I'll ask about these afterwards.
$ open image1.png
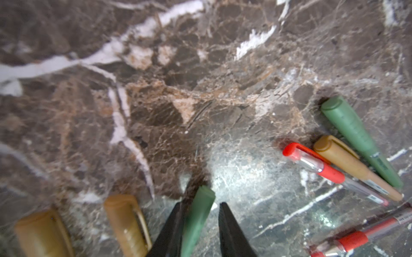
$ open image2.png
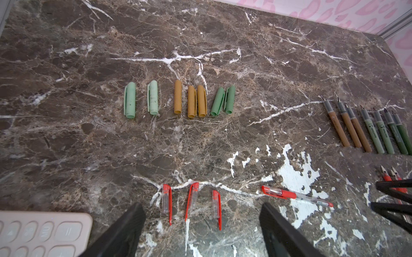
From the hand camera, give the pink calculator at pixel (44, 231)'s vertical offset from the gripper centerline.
3.1 inches down
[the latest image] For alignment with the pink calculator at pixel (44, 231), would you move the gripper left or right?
left
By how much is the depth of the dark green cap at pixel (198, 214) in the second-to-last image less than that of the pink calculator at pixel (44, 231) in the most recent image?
2.5 inches
